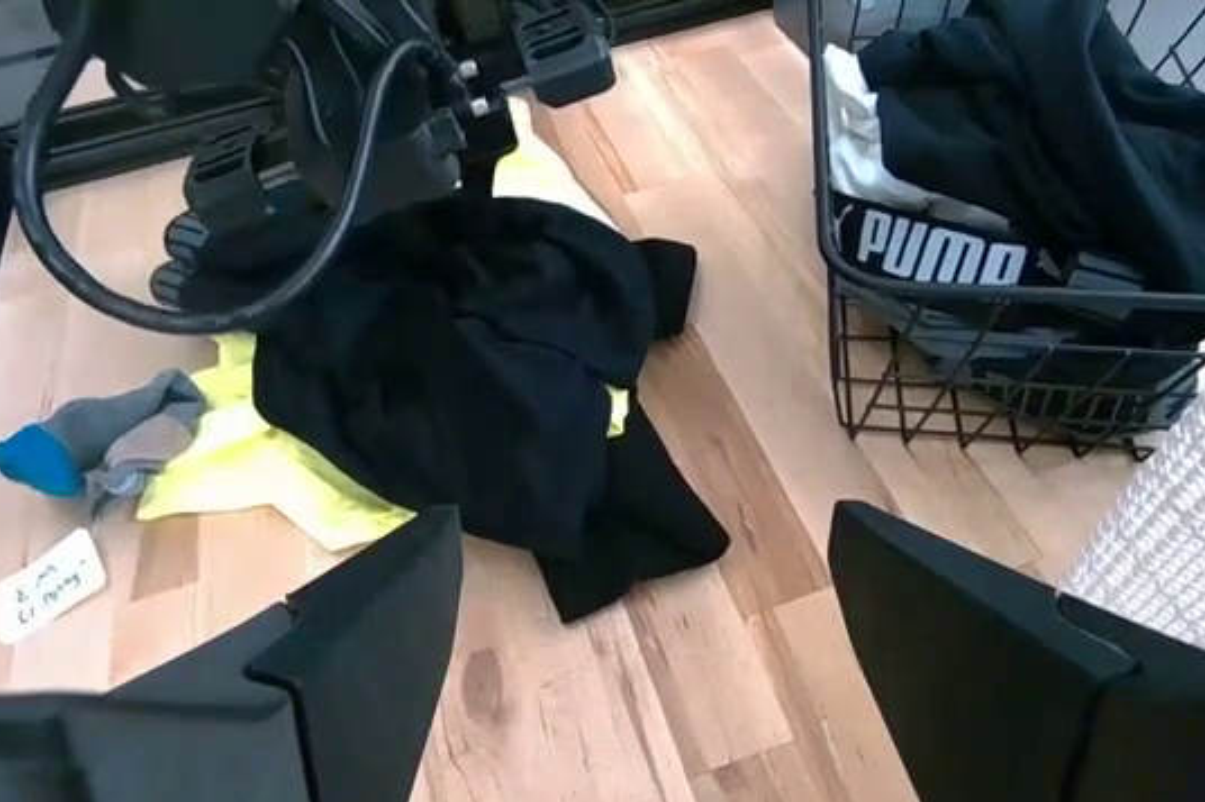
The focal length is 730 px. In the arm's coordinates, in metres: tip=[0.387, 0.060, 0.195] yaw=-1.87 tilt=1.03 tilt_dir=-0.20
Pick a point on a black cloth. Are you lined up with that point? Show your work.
Black cloth: pixel (1131, 167)
Where the gripper would land if it went straight down: (698, 784)
Gap right in the image ≈ 0.181 m
Gap up in the image ≈ 0.186 m
Image right, in the arm's axes = (cos(yaw), sin(yaw)) = (cos(-1.87), sin(-1.87)) = (-0.295, -0.956)
Image up, in the arm's axes = (-sin(yaw), cos(yaw)) = (0.956, -0.295)
Move = gap right × image right + gap up × image up = 0.181 × (-0.295, -0.956) + 0.186 × (0.956, -0.295) = (0.124, -0.228) m
Goal = tip + move = (0.387, 0.060) + (0.124, -0.228) = (0.511, -0.168) m
Length of the move = √(0.124² + (-0.228)²) = 0.260 m
Lined up (within 0.02 m)? 0.260 ≥ 0.02, so no
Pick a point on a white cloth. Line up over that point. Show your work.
White cloth: pixel (862, 178)
Where the gripper would land if it went straight down: (698, 784)
Gap right in the image ≈ 0.098 m
Gap up in the image ≈ 0.238 m
Image right, in the arm's axes = (cos(yaw), sin(yaw)) = (cos(-1.87), sin(-1.87)) = (-0.295, -0.956)
Image up, in the arm's axes = (-sin(yaw), cos(yaw)) = (0.956, -0.295)
Move = gap right × image right + gap up × image up = 0.098 × (-0.295, -0.956) + 0.238 × (0.956, -0.295) = (0.199, -0.164) m
Goal = tip + move = (0.387, 0.060) + (0.199, -0.164) = (0.586, -0.104) m
Length of the move = √(0.199² + (-0.164)²) = 0.258 m
Lined up already (within 0.02 m)? 0.258 ≥ 0.02, so no
